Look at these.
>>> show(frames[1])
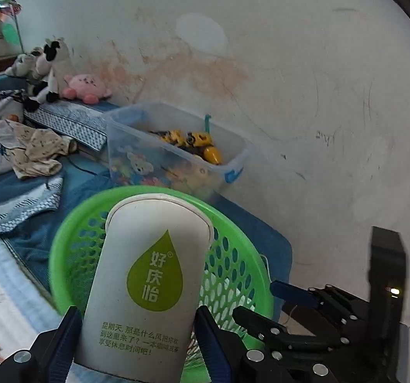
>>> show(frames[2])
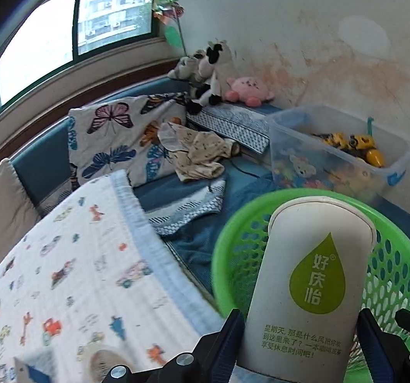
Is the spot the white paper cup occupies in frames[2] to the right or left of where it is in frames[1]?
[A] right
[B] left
A
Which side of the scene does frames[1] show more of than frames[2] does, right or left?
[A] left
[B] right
B
